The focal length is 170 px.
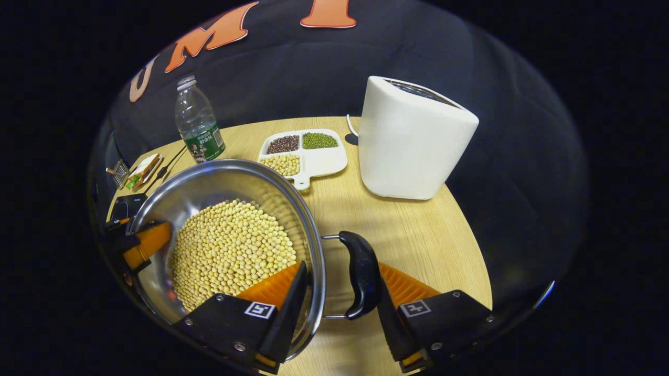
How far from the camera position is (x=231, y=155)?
0.318m

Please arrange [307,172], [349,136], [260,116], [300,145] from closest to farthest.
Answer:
1. [307,172]
2. [300,145]
3. [349,136]
4. [260,116]

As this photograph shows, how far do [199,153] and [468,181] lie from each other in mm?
765

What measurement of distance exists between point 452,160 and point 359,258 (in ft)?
0.566

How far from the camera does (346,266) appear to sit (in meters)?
0.170

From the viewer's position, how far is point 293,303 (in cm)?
7.9

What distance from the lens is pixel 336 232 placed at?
203 millimetres

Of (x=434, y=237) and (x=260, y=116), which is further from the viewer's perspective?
(x=260, y=116)

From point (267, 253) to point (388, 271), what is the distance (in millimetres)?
138

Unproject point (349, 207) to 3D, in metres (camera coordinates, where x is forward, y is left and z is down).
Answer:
(0.232, -0.021, 0.031)

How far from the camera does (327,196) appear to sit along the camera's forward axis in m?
0.244

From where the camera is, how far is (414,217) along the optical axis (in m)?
0.222

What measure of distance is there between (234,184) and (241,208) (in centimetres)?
4.2

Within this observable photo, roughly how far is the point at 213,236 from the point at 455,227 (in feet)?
1.169

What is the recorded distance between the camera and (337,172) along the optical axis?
282mm

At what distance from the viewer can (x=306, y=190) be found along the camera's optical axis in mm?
251

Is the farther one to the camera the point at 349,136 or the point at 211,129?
the point at 349,136

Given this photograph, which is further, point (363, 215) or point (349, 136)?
point (349, 136)

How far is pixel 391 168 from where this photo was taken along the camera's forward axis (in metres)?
0.196

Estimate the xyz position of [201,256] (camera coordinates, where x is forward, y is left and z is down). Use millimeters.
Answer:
(151, 176, 101)

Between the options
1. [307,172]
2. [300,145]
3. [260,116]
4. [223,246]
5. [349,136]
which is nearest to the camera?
[223,246]

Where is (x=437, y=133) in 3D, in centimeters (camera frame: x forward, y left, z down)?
(14.8, -11.0, -6.7)
